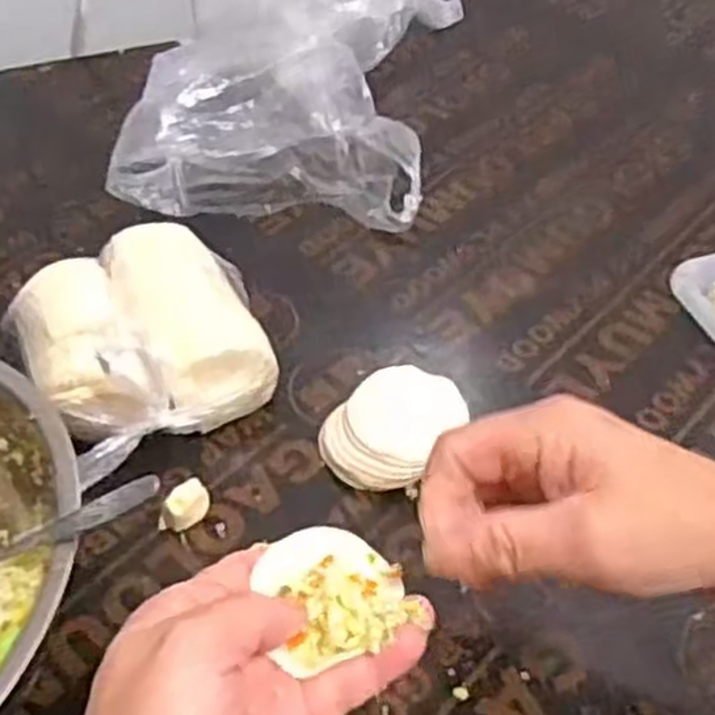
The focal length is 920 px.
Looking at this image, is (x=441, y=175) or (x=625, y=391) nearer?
(x=625, y=391)

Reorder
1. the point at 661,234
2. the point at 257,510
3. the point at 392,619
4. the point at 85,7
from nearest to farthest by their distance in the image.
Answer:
the point at 392,619, the point at 257,510, the point at 661,234, the point at 85,7

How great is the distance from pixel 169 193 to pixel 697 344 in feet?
1.194

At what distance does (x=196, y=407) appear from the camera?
49.1 centimetres

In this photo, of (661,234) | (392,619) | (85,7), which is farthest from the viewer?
(85,7)

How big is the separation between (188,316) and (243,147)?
0.180m

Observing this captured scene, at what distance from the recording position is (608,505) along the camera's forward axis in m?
0.317

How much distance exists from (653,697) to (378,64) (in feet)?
1.783

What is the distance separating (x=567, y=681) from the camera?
16.52 inches

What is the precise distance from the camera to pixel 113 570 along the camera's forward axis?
456mm

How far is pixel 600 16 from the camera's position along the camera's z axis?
835mm

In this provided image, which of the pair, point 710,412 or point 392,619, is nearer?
point 392,619

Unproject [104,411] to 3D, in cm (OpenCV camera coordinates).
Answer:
(-13.1, 2.8, 47.2)

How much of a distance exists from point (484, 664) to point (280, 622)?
0.138 m

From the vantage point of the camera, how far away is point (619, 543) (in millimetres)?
313

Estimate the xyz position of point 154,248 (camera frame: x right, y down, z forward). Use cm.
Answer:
(-11.9, -6.4, 52.7)

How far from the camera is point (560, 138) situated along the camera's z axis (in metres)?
0.702

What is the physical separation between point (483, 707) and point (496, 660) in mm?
23

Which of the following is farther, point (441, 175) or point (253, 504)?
point (441, 175)

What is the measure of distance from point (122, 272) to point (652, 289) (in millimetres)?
325

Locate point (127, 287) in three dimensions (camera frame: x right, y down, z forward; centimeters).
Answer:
(-12.9, -3.9, 50.8)

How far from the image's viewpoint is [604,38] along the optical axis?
0.805 m

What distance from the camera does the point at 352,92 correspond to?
0.647 metres
